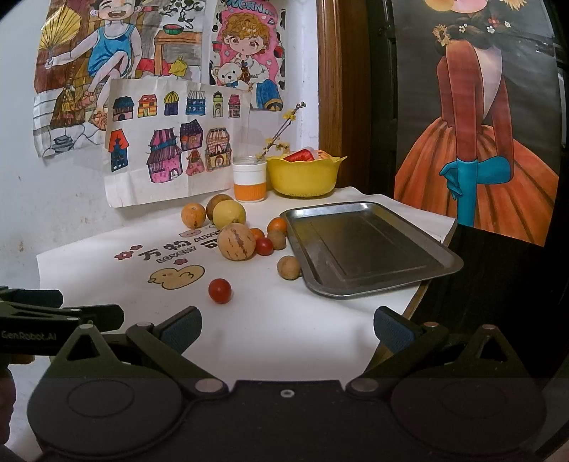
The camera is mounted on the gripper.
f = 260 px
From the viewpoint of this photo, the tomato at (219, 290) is 249 mm away.
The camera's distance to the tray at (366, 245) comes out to 383 mm.
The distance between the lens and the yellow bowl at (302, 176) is 610 mm.
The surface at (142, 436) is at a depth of 35 mm.
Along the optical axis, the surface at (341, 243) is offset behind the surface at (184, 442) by 358 mm.
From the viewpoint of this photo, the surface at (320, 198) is 667 mm away.
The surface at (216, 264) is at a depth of 334 mm.
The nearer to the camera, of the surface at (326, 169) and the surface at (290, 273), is the surface at (290, 273).
